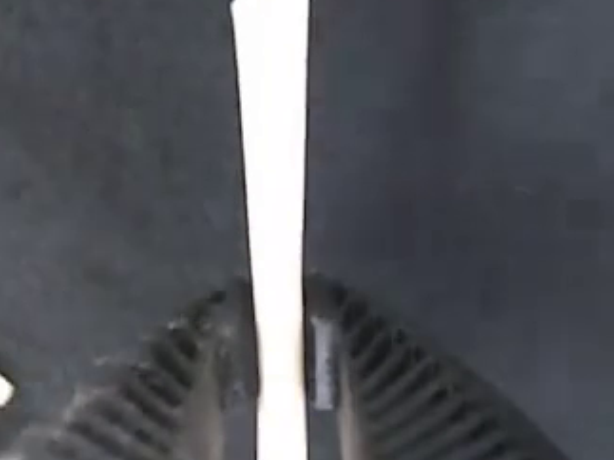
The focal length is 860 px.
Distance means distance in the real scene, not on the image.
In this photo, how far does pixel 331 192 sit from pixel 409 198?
1.4cm

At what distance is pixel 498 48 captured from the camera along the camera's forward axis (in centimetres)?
14.1

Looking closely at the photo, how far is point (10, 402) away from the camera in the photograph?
6.17 inches

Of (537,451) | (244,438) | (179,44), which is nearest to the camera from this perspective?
(537,451)

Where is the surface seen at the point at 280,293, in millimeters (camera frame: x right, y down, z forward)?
(-4, 10, 131)

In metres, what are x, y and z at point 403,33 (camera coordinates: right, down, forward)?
(0.016, -0.032, 0.139)

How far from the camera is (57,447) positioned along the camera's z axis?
0.10 meters

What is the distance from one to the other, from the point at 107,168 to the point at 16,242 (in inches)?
0.79

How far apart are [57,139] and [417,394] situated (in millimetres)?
73

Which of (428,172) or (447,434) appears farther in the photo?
(428,172)

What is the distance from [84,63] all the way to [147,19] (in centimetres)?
1.2

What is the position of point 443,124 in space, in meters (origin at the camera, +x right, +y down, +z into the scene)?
(0.023, -0.018, 0.145)

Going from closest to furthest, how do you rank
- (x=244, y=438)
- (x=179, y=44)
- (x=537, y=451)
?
(x=537, y=451), (x=179, y=44), (x=244, y=438)

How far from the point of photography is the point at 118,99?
0.458ft

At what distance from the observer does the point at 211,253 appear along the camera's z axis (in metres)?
0.15

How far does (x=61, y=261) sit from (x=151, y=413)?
5.4 cm

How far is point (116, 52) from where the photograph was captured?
0.14m

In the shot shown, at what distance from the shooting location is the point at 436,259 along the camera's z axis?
0.15 metres

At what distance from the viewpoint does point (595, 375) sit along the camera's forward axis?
16.6cm

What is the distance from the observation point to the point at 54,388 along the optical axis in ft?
0.52

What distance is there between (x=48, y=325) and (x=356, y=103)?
2.58 inches

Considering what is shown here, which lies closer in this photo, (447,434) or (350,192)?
(447,434)

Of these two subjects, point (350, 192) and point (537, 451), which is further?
point (350, 192)
